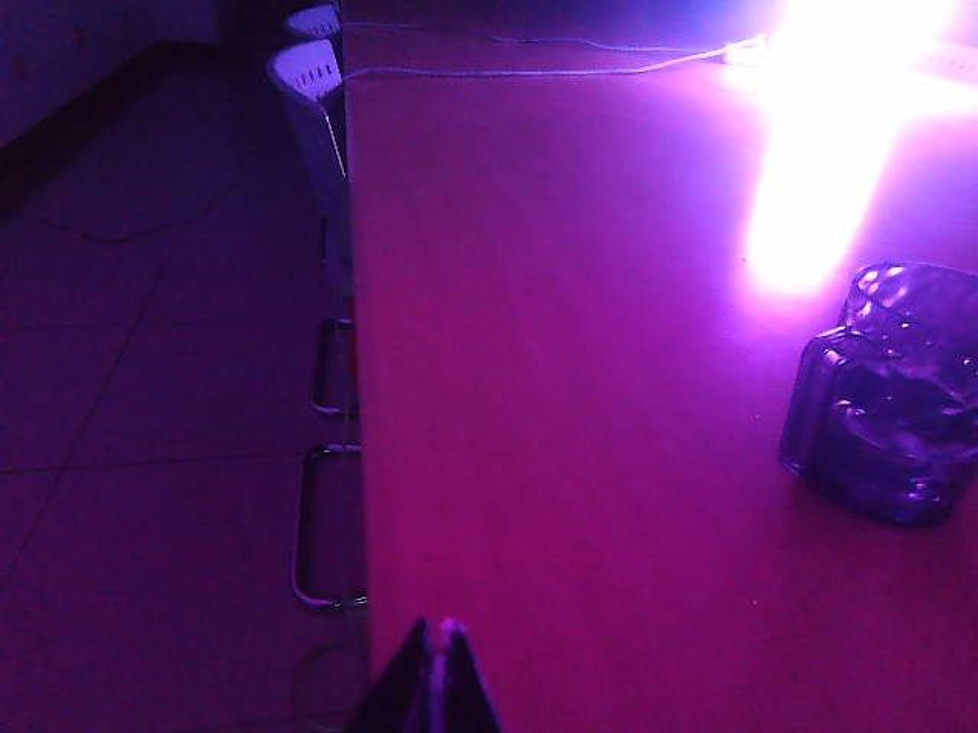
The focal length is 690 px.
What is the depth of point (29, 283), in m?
2.301
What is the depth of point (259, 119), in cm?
409.4
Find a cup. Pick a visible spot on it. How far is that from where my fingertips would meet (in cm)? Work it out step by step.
Where the fingertips would meet: pixel (434, 646), depth ≈ 9.5 cm
Cup: pixel (890, 394), depth ≈ 28.5 cm
Forward = object depth - fingertip depth = 28.5 - 9.5 = 19.0 cm
Right of the fingertips ≈ 16.8 cm
Down from the fingertips ≈ -2.7 cm
Straight-line distance = √(forward² + right² + down²) = √(19.0² + 16.8² + (-2.7)²) = 25.5 cm
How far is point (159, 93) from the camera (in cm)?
445.5
